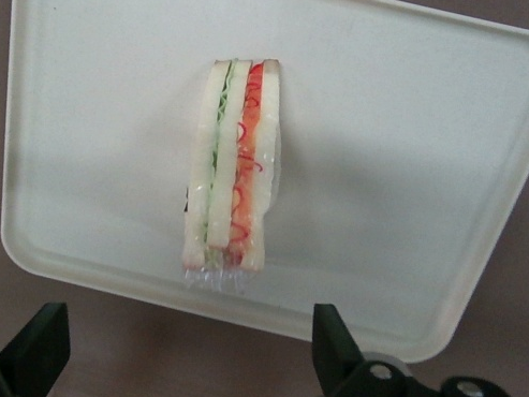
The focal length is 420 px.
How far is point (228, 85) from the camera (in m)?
0.27
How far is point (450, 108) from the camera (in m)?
0.29
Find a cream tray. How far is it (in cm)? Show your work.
Position in the image: (94, 74)
Opposite edges: (7, 93), (512, 206)
Apparent span = √((512 − 7)² + (206 − 93)²) = 517 px
True span ≈ 38.7 cm
Depth = focal length × true span ÷ apparent span = 420 × 38.7 ÷ 517 = 31.4 cm
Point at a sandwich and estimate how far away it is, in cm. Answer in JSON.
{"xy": [233, 171], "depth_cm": 23.8}
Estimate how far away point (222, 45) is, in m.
0.29
